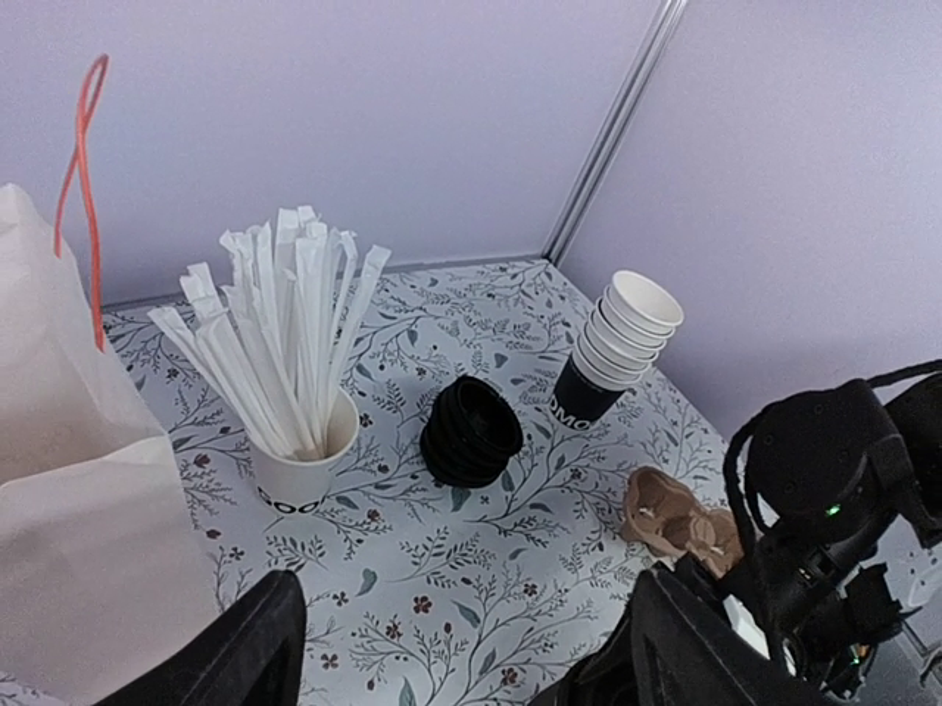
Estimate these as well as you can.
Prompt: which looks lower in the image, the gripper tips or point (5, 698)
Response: point (5, 698)

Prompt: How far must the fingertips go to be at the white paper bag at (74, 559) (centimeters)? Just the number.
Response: 14.8

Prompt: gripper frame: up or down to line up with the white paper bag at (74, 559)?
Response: down

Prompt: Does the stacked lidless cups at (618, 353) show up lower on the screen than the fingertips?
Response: no

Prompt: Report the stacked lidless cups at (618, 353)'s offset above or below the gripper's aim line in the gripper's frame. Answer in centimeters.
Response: down: 13.5

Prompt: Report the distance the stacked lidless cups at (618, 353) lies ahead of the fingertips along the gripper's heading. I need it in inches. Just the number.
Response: 15.2

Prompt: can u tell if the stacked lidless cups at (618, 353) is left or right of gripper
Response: right

